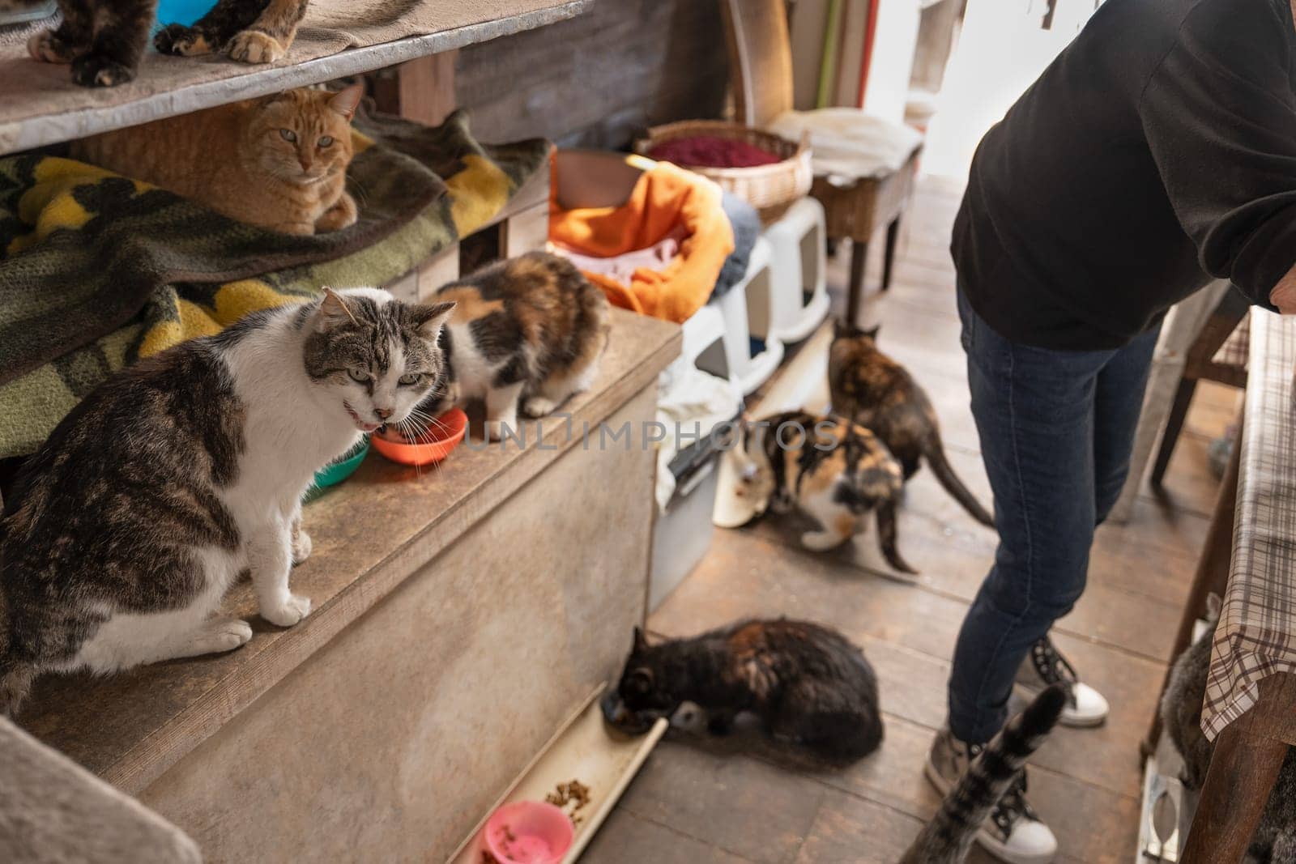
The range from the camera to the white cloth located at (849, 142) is 13.1 feet.
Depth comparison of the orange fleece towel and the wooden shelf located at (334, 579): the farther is the orange fleece towel.
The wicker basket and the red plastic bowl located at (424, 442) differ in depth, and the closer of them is the red plastic bowl.
